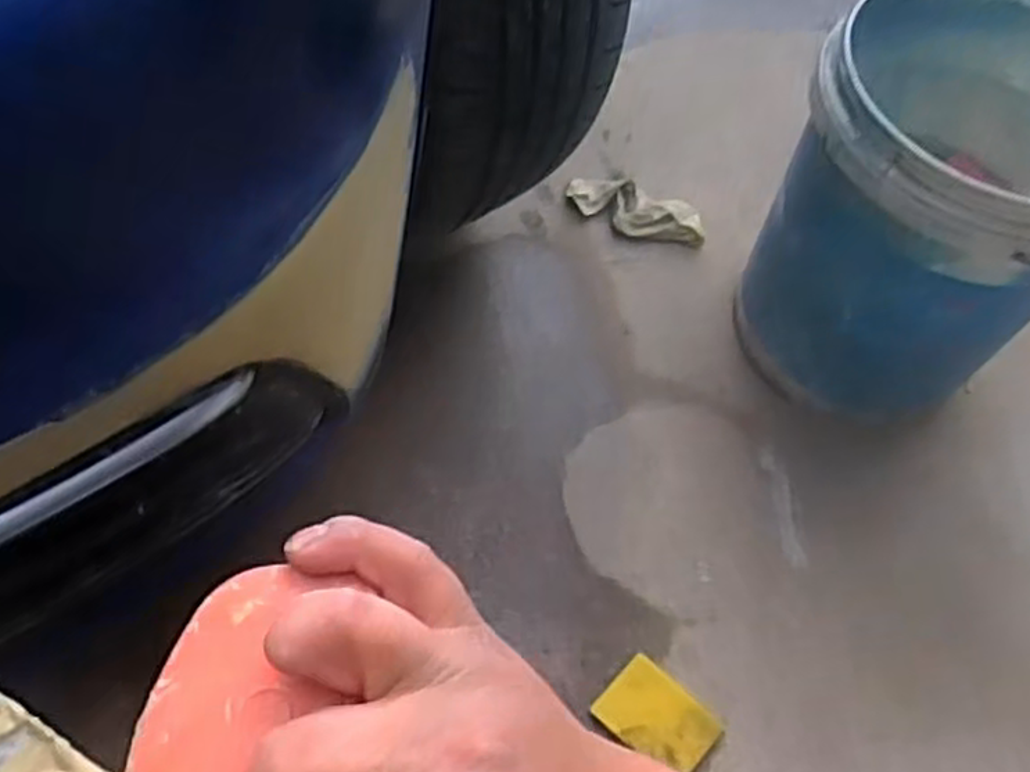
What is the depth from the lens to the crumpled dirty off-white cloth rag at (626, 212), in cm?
117.9
